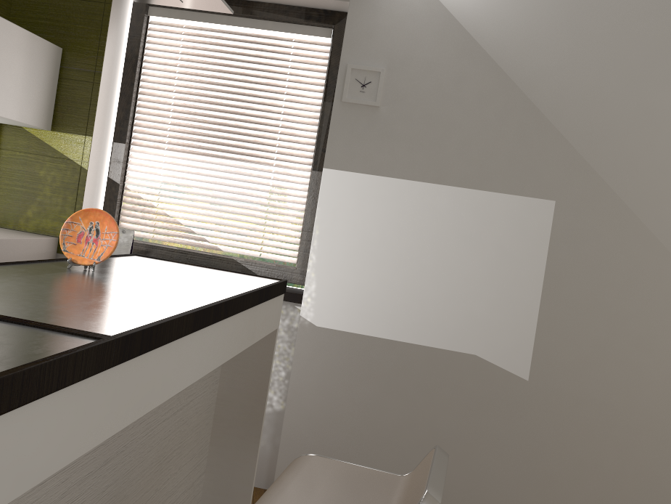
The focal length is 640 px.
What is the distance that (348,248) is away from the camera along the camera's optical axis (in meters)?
3.09

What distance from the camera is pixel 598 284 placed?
2.93 metres

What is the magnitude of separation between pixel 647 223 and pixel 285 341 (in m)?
1.80

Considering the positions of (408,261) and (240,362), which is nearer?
(240,362)

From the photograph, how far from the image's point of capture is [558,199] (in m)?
2.95

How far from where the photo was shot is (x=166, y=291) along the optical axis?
1821 millimetres

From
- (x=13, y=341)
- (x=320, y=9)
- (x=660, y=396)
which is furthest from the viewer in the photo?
(x=320, y=9)

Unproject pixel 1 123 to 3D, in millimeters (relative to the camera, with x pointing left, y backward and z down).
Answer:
(1773, -3425, -681)

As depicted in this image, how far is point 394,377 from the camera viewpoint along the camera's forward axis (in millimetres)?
3073

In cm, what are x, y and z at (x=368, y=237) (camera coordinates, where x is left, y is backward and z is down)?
(-16, -307, -7)

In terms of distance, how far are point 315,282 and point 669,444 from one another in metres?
1.77

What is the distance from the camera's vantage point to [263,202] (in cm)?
345

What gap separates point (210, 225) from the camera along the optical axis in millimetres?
3499

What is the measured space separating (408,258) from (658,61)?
4.69 feet

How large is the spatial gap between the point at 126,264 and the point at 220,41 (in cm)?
1165

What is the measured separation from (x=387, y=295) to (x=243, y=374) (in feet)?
2.68

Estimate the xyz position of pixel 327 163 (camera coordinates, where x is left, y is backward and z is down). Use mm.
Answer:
(38, -3088, -424)

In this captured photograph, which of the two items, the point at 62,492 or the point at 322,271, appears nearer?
the point at 62,492

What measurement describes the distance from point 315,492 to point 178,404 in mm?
773

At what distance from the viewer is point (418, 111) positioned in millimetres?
3023

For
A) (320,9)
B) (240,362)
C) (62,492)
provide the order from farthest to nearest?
(320,9) → (240,362) → (62,492)

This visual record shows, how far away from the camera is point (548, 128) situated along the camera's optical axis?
2.95m
